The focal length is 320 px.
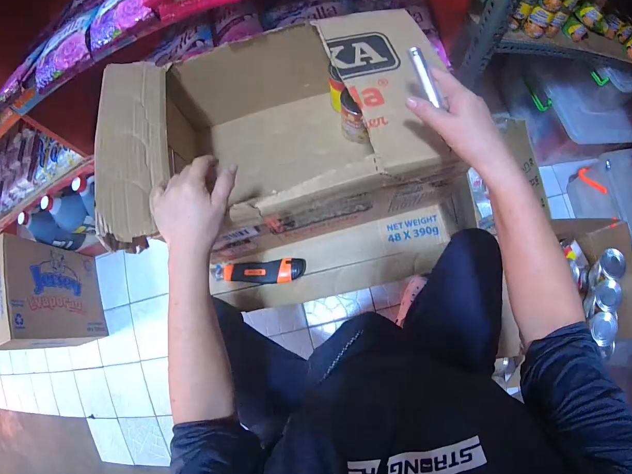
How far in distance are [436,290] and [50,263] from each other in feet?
3.62

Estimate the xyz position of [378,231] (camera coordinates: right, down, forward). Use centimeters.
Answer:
(11.1, -1.0, 55.3)

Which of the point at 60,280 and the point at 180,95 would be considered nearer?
the point at 180,95

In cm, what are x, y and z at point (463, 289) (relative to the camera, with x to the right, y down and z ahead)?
(25.3, 8.8, 49.9)

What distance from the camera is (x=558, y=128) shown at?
794 millimetres

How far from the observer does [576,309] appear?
0.764 feet

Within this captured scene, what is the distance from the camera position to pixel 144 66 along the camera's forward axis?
401 millimetres

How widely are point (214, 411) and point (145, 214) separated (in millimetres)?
244

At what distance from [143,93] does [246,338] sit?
46.1cm

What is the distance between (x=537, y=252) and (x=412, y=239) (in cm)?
29.6

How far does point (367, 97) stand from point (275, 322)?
691 millimetres

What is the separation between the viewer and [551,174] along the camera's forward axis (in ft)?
3.06

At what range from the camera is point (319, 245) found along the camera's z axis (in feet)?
1.86

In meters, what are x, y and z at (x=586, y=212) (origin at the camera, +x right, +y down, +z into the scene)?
(0.885, -0.099, 0.756)

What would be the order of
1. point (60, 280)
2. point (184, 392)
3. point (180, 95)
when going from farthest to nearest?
point (60, 280)
point (180, 95)
point (184, 392)

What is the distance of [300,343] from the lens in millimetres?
840

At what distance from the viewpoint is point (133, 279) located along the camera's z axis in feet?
3.20

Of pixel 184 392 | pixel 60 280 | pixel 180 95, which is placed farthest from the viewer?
pixel 60 280

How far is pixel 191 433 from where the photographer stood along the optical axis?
0.842 feet

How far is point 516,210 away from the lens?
261mm

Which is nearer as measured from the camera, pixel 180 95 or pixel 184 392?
pixel 184 392

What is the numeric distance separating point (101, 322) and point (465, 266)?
113.0cm
